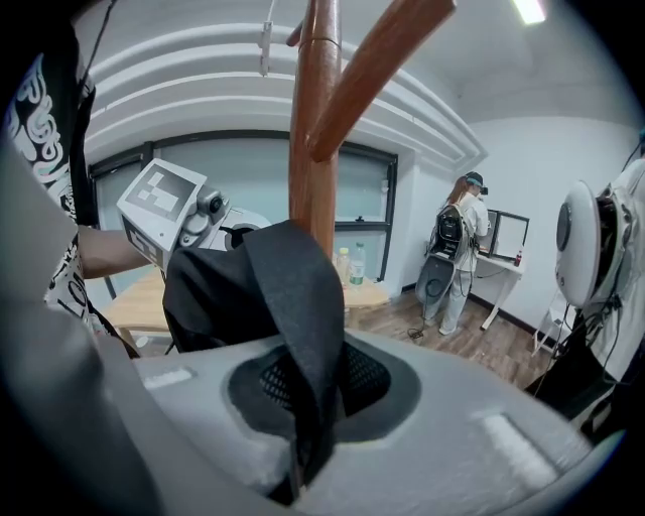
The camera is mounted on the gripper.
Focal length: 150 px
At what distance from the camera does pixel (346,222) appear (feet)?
5.4 feet.

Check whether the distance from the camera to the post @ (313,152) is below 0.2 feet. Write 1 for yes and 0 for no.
0

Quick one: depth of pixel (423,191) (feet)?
5.2 feet.

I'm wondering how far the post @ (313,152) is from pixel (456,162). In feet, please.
9.5 feet.

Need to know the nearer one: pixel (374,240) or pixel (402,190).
Pixel (402,190).

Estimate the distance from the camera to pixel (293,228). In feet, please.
0.3 feet.

